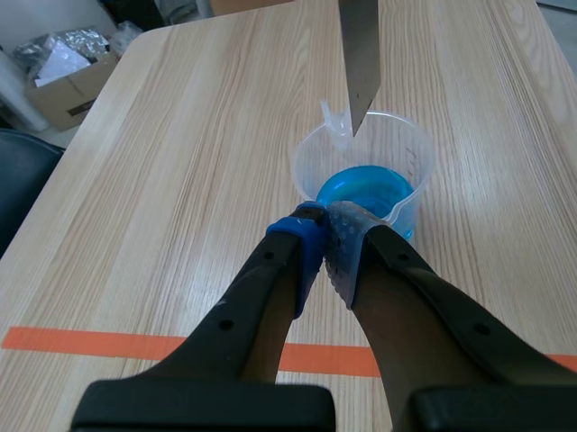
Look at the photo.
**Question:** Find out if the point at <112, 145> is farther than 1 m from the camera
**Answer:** no

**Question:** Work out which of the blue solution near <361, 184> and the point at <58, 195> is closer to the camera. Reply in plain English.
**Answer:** Of the two, the blue solution near <361, 184> and the point at <58, 195>, the one nearest the camera is the blue solution near <361, 184>.

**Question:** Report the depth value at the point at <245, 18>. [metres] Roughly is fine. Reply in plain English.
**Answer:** In camera coordinates, the point at <245, 18> has a depth of 0.57 m.

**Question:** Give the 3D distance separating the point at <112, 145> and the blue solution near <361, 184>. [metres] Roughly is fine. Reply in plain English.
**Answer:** The Euclidean distance from the point at <112, 145> to the blue solution near <361, 184> measures 0.34 m.

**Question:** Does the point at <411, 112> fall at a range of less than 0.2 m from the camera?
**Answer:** no

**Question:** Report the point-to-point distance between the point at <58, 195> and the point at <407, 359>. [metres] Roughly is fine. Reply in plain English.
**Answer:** Measured in 3D, the distance from the point at <58, 195> to the point at <407, 359> is 0.47 m.

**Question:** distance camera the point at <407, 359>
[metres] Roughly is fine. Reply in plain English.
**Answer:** From where the picture was taken, the point at <407, 359> is about 0.07 m away.

